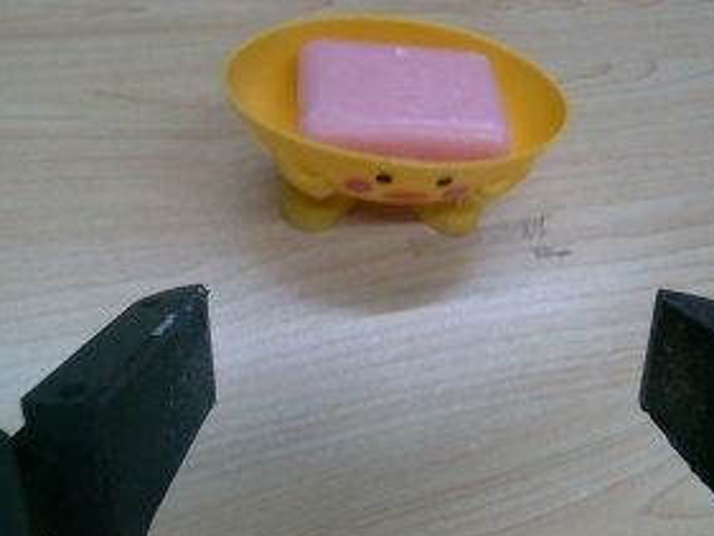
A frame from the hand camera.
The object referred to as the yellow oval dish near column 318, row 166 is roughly 117mm long.
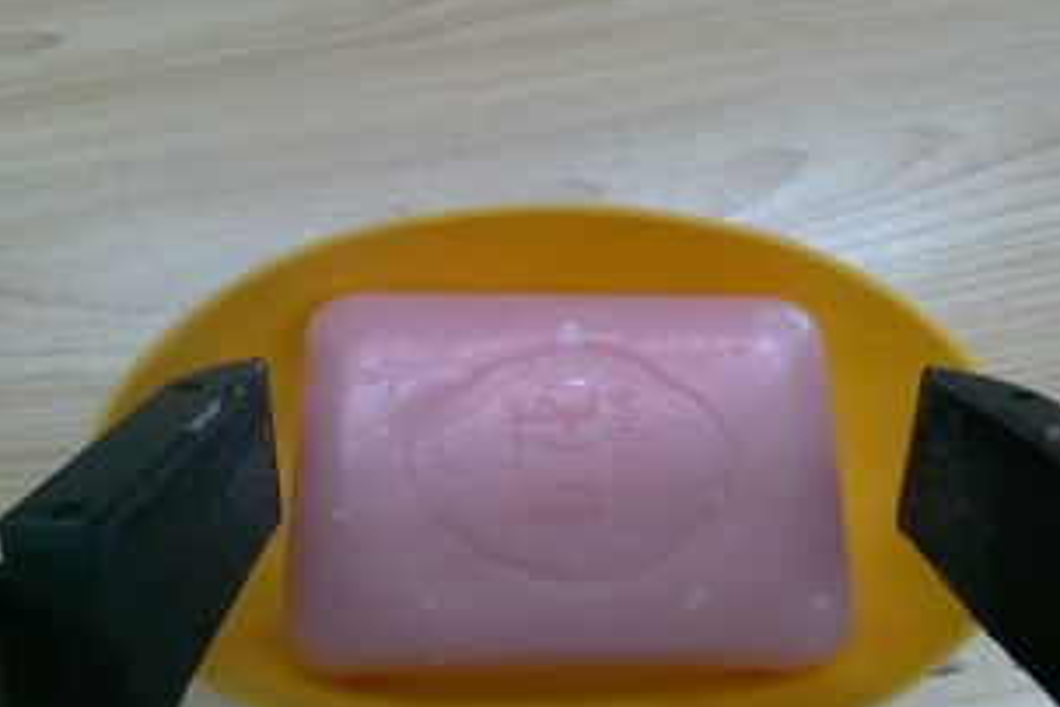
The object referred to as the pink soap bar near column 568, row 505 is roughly 74mm long.
